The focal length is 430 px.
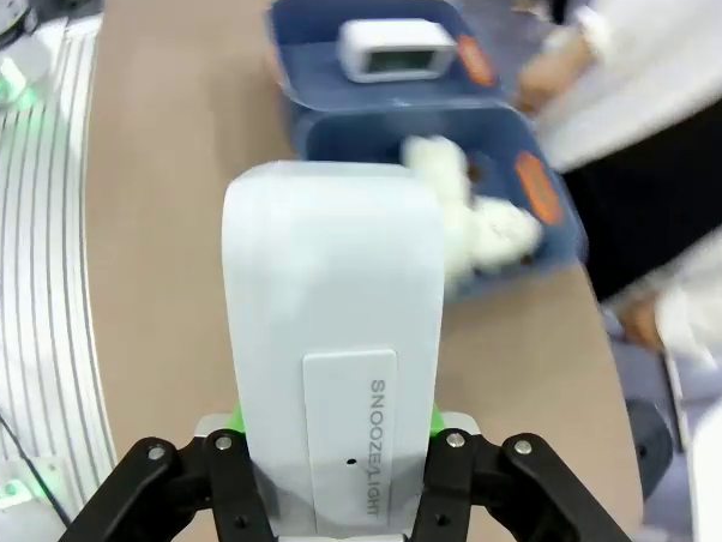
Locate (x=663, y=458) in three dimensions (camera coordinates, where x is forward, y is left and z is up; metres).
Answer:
(0.926, -0.843, -0.524)

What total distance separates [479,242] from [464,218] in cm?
2.9

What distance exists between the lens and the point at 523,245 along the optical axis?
17.77 inches

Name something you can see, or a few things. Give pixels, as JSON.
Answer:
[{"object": "basket", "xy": [286, 49]}]

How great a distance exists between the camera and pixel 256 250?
3.21 inches

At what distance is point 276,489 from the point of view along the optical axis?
9.9cm

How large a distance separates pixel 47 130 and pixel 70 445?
20.07 inches

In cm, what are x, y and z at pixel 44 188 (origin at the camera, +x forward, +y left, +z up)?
(54.7, 49.4, 12.9)

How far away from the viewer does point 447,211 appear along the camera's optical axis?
17.17 inches

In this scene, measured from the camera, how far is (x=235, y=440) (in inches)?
3.99

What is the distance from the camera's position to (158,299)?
1.320ft

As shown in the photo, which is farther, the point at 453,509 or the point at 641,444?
the point at 641,444

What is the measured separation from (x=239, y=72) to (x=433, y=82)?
266 millimetres

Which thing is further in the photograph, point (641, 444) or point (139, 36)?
point (641, 444)

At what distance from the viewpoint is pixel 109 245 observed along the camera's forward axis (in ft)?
1.339

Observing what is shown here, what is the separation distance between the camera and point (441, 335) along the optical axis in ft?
1.464

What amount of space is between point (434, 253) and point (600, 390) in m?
0.495

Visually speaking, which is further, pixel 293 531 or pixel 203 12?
pixel 203 12
